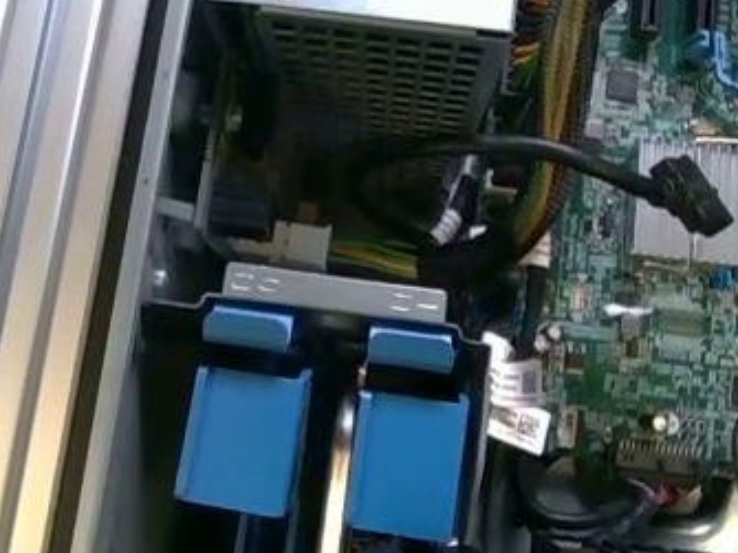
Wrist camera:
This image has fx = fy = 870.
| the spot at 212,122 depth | 7.5in |
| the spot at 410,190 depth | 12.0in |
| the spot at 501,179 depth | 12.2in |
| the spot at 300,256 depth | 8.8in |
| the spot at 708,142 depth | 12.4in |
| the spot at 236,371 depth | 6.8in |
